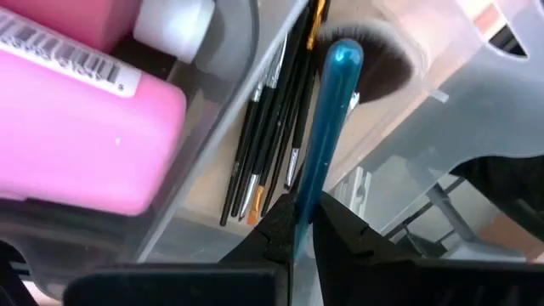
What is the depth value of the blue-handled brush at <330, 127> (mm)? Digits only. 69
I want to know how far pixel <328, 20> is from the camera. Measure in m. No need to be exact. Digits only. 0.14
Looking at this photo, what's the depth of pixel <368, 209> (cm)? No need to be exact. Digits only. 20
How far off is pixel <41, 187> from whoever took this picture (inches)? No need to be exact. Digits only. 3
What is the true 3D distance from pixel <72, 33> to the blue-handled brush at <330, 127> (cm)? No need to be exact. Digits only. 8
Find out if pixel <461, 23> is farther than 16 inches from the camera no
